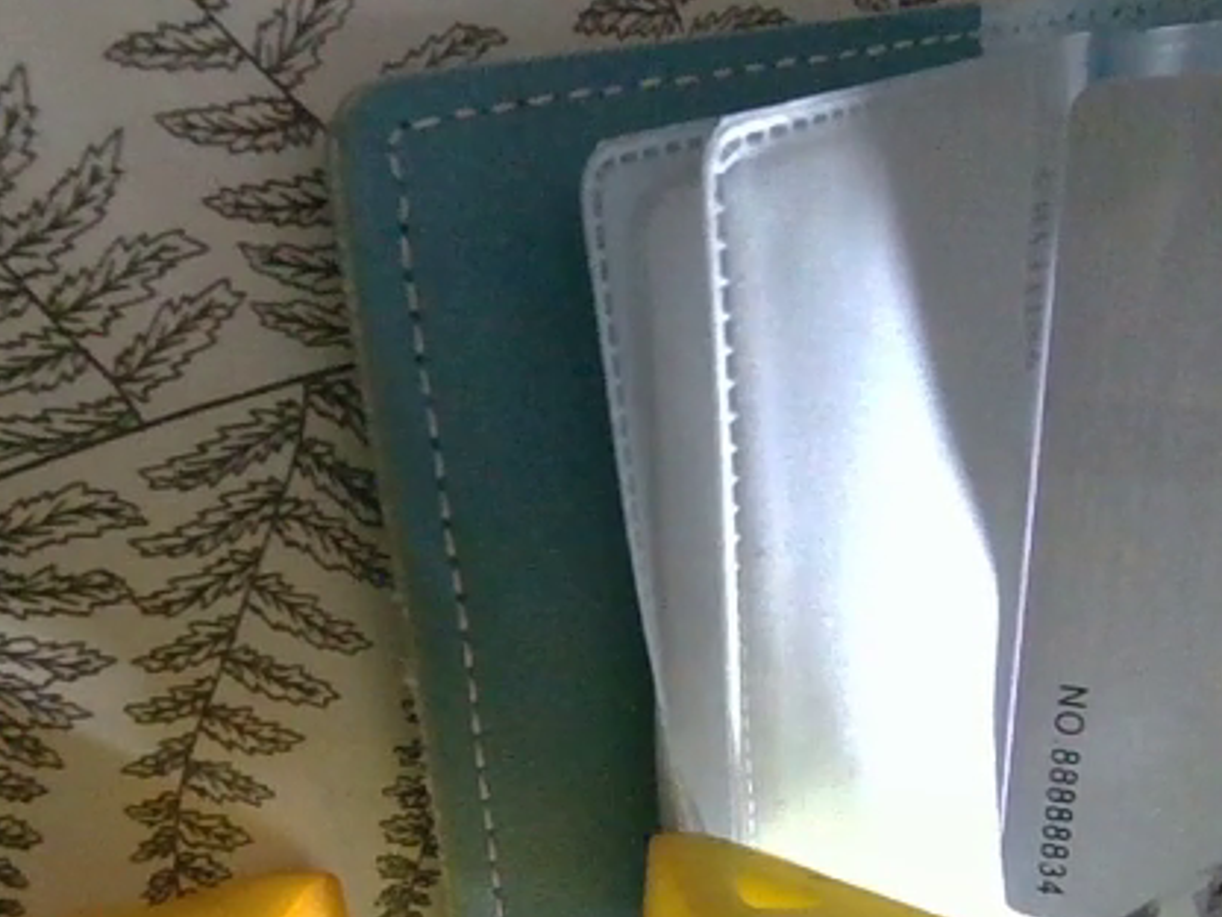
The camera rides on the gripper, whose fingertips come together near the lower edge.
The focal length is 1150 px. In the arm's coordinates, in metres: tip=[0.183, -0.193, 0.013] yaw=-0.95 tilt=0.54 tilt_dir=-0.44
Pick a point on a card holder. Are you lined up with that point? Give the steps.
Card holder: at (486, 598)
Spot straight below the gripper: (486, 899)
Offset right in the image ≈ 0.000 m
Offset up in the image ≈ 0.026 m
Image right, in the arm's axes = (cos(yaw), sin(yaw)) = (cos(-0.95), sin(-0.95)) = (0.582, -0.813)
Image up, in the arm's axes = (-sin(yaw), cos(yaw)) = (0.813, 0.582)
Move = offset right * image right + offset up * image up = 0.000 * (0.582, -0.813) + 0.026 * (0.813, 0.582) = (0.021, 0.015) m
Target = tip + move = (0.183, -0.193) + (0.021, 0.015) = (0.204, -0.178) m
Distance to move = sqrt(0.021^2 + 0.015^2) = 0.026 m
Lined up (within 0.02 m)? 0.026 >= 0.02, so no
